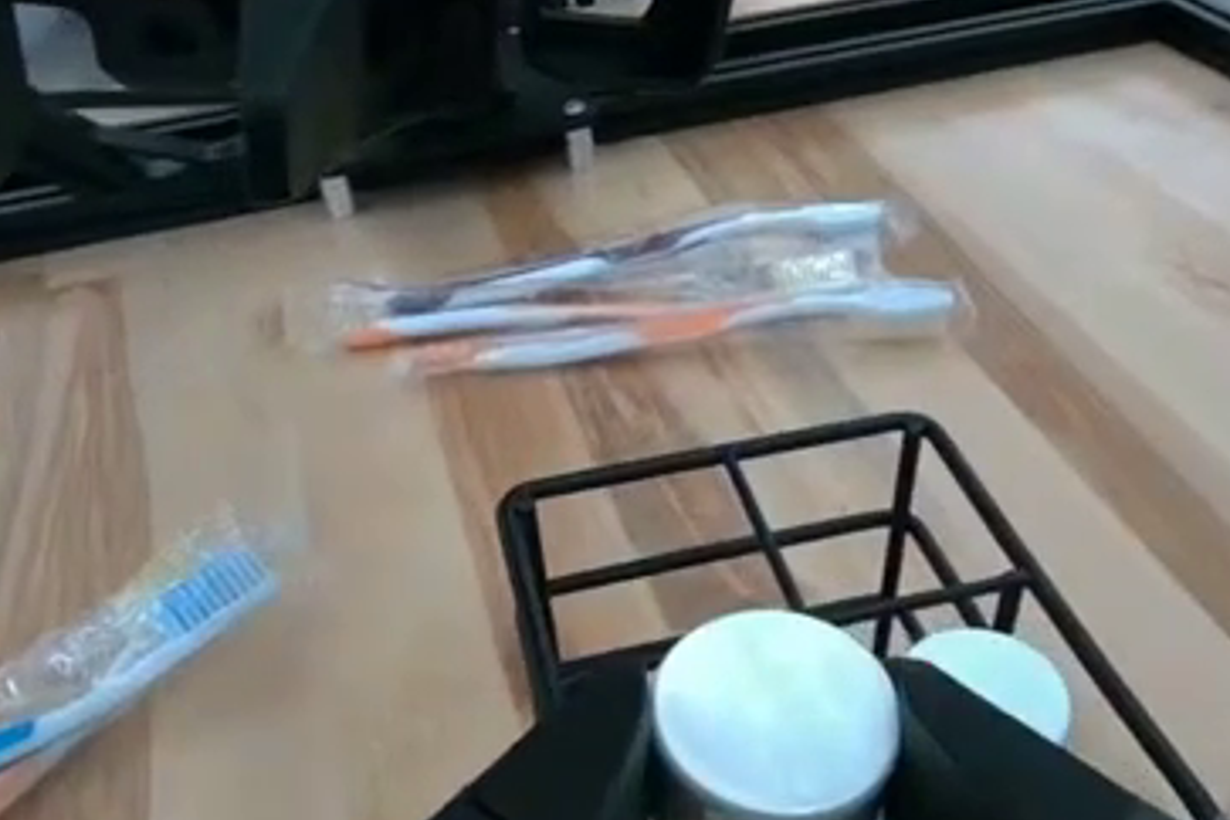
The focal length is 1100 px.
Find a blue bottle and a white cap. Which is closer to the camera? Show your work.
Blue bottle: at (777, 720), depth ≈ 9.6 cm
White cap: at (1004, 669), depth ≈ 14.7 cm
Comparison: 9.6 < 14.7
Closer to the camera: blue bottle
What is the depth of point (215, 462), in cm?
34.9
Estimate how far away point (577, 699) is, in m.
0.095
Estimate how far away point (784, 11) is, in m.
0.565
